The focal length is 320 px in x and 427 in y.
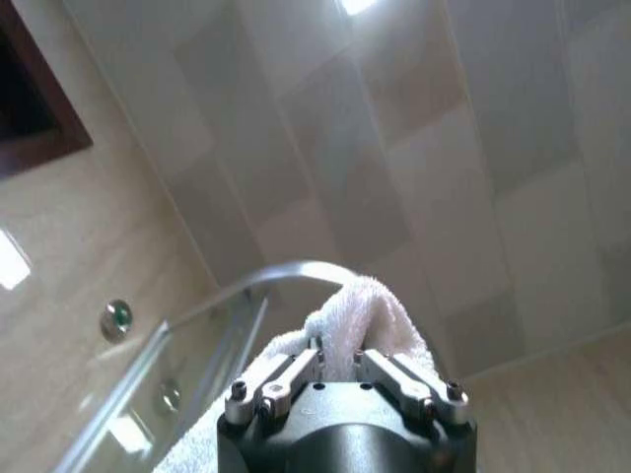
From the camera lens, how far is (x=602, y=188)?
106.9cm

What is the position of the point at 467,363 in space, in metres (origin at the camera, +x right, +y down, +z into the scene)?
(0.632, 0.383, 1.353)

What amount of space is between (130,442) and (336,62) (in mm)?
1081

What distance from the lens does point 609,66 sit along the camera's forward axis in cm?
96.8

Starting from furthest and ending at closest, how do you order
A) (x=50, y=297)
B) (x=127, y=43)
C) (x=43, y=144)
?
(x=127, y=43) > (x=43, y=144) > (x=50, y=297)

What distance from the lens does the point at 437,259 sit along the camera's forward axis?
1244 millimetres

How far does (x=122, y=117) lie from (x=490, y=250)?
59.08 inches

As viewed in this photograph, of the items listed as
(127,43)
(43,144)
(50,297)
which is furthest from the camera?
(127,43)

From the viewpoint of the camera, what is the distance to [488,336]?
1.300 metres

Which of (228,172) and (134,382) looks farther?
(228,172)

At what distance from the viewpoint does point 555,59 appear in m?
0.983

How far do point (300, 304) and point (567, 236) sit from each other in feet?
3.267

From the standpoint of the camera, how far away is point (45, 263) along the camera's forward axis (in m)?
0.897

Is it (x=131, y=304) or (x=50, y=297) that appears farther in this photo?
(x=131, y=304)

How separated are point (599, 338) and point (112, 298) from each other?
1.758 metres

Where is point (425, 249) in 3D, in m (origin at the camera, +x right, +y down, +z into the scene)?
(0.413, 0.021, 1.241)

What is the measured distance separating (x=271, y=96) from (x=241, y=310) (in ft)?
1.963

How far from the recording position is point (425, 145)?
1.127 meters

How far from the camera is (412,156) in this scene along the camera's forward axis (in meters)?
1.147

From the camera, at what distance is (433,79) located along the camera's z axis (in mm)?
1061

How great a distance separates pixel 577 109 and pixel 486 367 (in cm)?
79.2

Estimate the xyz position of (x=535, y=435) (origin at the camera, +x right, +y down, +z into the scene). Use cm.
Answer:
(75.4, 50.1, 110.4)
